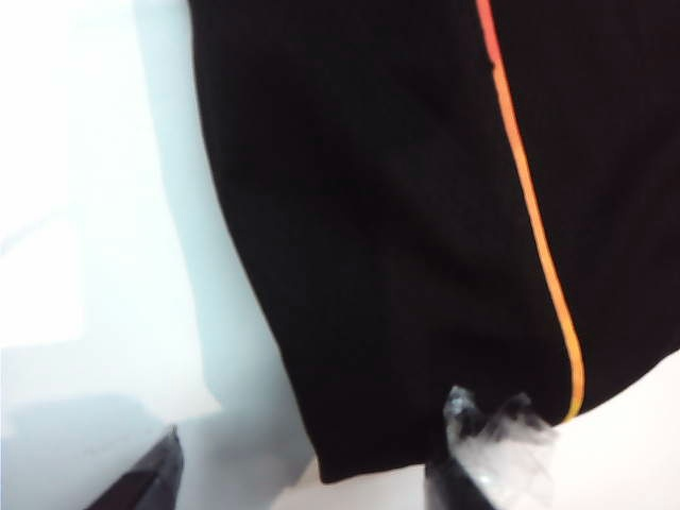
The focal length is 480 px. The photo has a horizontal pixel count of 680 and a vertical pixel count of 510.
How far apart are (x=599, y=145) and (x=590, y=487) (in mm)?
111

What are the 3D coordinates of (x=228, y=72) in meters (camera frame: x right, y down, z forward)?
(-0.026, -0.040, 0.107)

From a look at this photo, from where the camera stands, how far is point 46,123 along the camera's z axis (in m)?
0.104

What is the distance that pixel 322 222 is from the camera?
114 millimetres

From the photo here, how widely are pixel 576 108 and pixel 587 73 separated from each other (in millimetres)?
10

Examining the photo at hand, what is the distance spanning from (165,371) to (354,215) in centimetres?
5.9

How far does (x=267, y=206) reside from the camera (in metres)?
0.112

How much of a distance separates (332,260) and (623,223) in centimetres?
8.9

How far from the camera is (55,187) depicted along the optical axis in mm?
106

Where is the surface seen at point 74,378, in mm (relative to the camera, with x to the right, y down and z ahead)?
(-63, 28, 112)

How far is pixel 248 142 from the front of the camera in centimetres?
11.1

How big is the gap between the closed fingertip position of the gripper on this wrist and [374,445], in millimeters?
31

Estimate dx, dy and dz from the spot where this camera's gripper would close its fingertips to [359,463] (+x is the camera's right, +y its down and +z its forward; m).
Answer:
(0.012, 0.014, 0.026)

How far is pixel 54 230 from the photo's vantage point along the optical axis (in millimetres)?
107

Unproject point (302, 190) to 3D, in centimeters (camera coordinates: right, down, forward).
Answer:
(-1.1, -1.5, 11.3)

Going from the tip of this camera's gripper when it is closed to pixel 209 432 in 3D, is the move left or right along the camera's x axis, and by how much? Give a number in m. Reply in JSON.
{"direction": "left", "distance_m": 0.026}

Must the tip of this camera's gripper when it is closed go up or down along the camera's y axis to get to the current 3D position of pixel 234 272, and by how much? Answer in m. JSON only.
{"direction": "up", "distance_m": 0.034}

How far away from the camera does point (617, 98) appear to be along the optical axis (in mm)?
138

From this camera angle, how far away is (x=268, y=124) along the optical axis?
110mm

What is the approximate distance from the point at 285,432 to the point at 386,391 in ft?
0.102

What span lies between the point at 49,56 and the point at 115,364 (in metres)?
0.070

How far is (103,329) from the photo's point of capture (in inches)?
4.42
